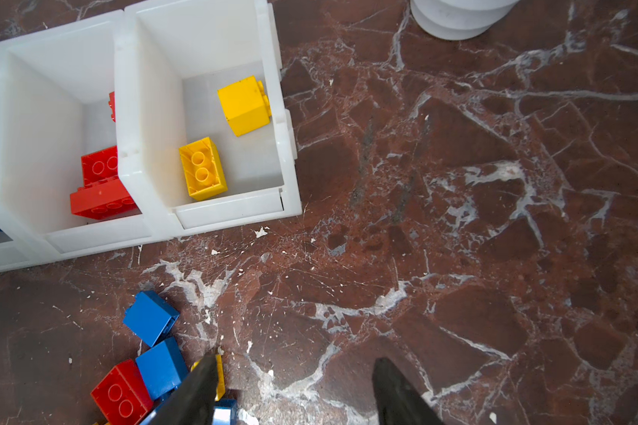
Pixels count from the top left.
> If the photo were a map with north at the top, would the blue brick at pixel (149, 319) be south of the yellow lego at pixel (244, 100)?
Yes.
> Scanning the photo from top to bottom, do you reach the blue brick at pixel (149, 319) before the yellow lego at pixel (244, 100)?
No.
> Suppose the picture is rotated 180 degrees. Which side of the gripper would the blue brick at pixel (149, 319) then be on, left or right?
Right.
